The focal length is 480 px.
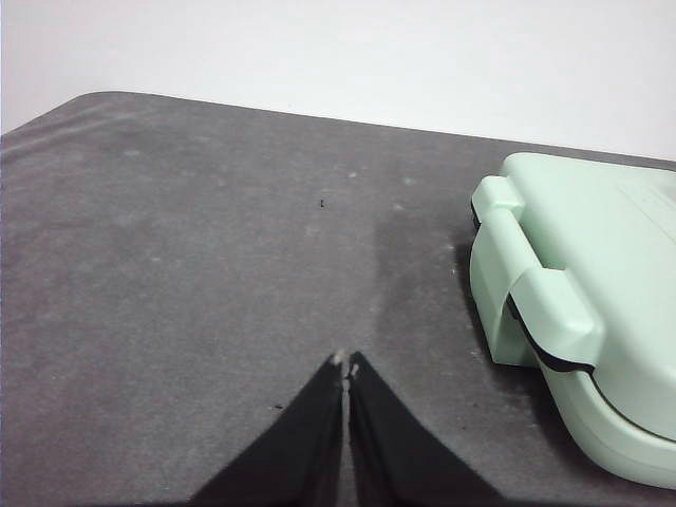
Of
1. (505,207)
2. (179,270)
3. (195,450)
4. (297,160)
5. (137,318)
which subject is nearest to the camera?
(195,450)

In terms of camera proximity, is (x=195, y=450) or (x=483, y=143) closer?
(x=195, y=450)

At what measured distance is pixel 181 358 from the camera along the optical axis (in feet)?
0.901

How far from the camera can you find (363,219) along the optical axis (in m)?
0.443

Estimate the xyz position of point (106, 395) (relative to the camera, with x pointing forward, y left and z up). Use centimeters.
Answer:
(24.7, 12.3, -7.3)

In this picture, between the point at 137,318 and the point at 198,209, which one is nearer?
the point at 137,318

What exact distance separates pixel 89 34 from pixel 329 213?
1.529 feet

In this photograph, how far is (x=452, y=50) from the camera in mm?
654

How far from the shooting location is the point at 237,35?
648 millimetres

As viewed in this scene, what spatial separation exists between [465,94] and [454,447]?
0.557 metres

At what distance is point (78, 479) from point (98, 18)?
0.630 metres

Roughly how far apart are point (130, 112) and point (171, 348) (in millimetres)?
450

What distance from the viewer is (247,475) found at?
0.234 feet

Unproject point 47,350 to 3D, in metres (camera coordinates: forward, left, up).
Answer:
(0.269, 0.167, -0.054)

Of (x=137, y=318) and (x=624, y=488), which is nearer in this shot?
(x=624, y=488)

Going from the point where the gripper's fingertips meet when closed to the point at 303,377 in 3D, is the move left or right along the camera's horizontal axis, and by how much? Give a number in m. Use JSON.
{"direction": "left", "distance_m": 0.025}

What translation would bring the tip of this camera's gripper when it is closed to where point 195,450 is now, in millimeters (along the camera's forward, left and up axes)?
(104, 72, -63)

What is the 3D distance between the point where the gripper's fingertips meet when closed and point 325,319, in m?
0.195

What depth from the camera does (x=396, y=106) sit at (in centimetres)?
69.2

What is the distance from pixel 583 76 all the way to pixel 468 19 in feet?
0.592

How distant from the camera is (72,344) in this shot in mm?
274

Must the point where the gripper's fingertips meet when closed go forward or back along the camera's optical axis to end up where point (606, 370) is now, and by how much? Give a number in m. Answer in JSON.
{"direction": "forward", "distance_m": 0.084}

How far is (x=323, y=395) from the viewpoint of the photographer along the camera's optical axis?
9.5cm

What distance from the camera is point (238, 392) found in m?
0.259

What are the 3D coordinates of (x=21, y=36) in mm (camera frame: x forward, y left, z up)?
(651, 442, 297)

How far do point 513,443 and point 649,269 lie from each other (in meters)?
0.112

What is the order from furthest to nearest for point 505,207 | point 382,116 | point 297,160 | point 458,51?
point 382,116, point 458,51, point 297,160, point 505,207
